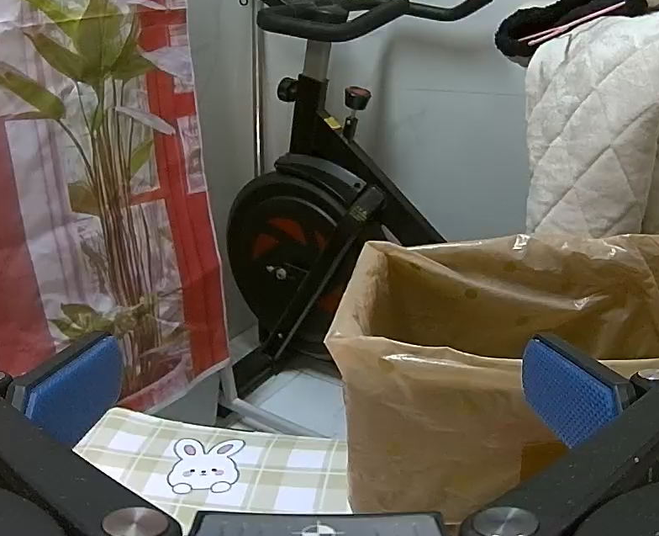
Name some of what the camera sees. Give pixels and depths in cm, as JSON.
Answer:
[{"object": "checked worktop", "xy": [250, 463], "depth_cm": 61.7}]

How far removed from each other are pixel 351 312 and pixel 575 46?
70.4cm

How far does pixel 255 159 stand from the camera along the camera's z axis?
1757 mm

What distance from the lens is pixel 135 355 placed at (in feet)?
3.832

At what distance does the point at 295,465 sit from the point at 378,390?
0.925 feet

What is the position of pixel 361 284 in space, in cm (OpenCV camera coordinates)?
(2.3, 1.2, 46.2)

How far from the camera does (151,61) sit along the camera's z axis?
1.052m

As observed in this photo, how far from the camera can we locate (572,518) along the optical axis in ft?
0.212

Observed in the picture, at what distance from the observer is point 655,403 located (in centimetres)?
9.0

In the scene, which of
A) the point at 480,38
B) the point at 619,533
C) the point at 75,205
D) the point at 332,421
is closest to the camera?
the point at 619,533

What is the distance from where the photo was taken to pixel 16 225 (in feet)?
2.992

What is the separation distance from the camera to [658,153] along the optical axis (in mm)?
822

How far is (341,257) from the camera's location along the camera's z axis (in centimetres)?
141.0

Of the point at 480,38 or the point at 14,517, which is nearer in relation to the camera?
the point at 14,517

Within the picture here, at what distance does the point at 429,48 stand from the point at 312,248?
1.841 ft

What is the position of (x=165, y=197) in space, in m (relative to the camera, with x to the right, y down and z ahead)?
(-0.308, -0.128, 1.150)

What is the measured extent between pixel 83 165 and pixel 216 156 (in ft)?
2.386

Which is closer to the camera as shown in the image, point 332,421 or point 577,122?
point 577,122
